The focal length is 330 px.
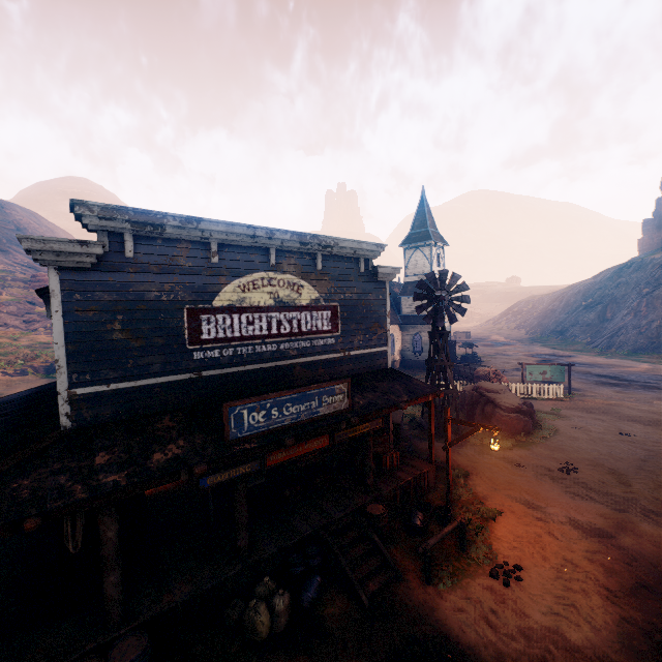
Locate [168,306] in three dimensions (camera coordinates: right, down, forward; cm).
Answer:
(-394, -59, 801)

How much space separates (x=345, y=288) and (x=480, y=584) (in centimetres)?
889

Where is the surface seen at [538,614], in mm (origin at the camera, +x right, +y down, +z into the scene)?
(4386, 6005, 7000)

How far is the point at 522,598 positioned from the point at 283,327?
345 inches

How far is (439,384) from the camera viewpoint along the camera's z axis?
17.1m

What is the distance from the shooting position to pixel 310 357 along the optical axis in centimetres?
1064

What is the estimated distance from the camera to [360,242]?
11398 millimetres

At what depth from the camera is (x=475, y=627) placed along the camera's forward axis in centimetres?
677

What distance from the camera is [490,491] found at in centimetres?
1168

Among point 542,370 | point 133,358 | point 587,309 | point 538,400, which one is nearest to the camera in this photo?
point 133,358

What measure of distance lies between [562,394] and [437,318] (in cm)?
1348

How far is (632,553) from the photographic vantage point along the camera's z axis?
28.2ft

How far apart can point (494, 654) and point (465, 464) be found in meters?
7.60

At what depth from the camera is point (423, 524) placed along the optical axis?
32.0 feet

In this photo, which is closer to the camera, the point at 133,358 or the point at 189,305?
the point at 133,358

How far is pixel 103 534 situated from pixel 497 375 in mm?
23410

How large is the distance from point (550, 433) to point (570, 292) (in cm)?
6290

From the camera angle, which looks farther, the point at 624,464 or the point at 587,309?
the point at 587,309

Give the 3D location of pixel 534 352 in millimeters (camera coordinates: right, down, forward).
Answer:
(27959, 2917, 45531)

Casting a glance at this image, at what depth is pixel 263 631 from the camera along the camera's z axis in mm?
6586

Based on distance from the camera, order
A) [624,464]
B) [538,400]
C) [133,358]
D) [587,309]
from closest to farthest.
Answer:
[133,358], [624,464], [538,400], [587,309]

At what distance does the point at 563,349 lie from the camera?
47.9 meters

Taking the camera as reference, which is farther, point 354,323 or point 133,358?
point 354,323
